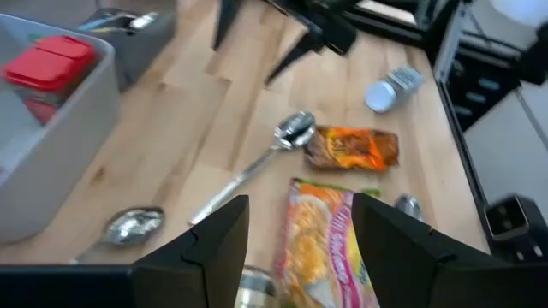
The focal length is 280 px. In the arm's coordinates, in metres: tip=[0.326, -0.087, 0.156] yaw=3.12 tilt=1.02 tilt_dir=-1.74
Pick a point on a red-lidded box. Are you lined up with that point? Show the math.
Red-lidded box: pixel (50, 68)
Where the gripper would land, going straight down: (254, 278)
Error right in the image: about -0.190 m
Error up in the image: about 0.152 m
Image right, in the arm's axes = (cos(yaw), sin(yaw)) = (cos(3.12), sin(3.12)) = (-1.000, 0.022)
Image up, in the arm's axes = (-sin(yaw), cos(yaw)) = (-0.022, -1.000)
Move = error right * image right + error up * image up = -0.190 * (-1.000, 0.022) + 0.152 * (-0.022, -1.000) = (0.187, -0.156) m
Target = tip + move = (0.326, -0.087) + (0.187, -0.156) = (0.513, -0.243) m
Distance to move = sqrt(0.187^2 + (-0.156)^2) = 0.244 m
Lined up (within 0.02 m)? 0.244 >= 0.02, so no
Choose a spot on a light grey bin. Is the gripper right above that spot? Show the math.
Light grey bin: pixel (46, 153)
Where the gripper would land, going straight down: (254, 278)
Error right in the image: about -0.167 m
Error up in the image: about 0.078 m
Image right, in the arm's axes = (cos(yaw), sin(yaw)) = (cos(3.12), sin(3.12)) = (-1.000, 0.022)
Image up, in the arm's axes = (-sin(yaw), cos(yaw)) = (-0.022, -1.000)
Move = error right * image right + error up * image up = -0.167 * (-1.000, 0.022) + 0.078 * (-0.022, -1.000) = (0.165, -0.082) m
Target = tip + move = (0.326, -0.087) + (0.165, -0.082) = (0.491, -0.169) m
Distance to move = sqrt(0.165^2 + (-0.082)^2) = 0.184 m
Lined up (within 0.02 m)? 0.184 >= 0.02, so no
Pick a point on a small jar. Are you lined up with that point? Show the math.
Small jar: pixel (389, 92)
Where the gripper would land, going straight down: (254, 278)
Error right in the image: about 0.192 m
Error up in the image: about 0.276 m
Image right, in the arm's axes = (cos(yaw), sin(yaw)) = (cos(3.12), sin(3.12)) = (-1.000, 0.022)
Image up, in the arm's axes = (-sin(yaw), cos(yaw)) = (-0.022, -1.000)
Move = error right * image right + error up * image up = 0.192 * (-1.000, 0.022) + 0.276 * (-0.022, -1.000) = (-0.198, -0.272) m
Target = tip + move = (0.326, -0.087) + (-0.198, -0.272) = (0.128, -0.359) m
Distance to move = sqrt((-0.198)^2 + (-0.272)^2) = 0.336 m
Lined up (within 0.02 m)? 0.336 >= 0.02, so no
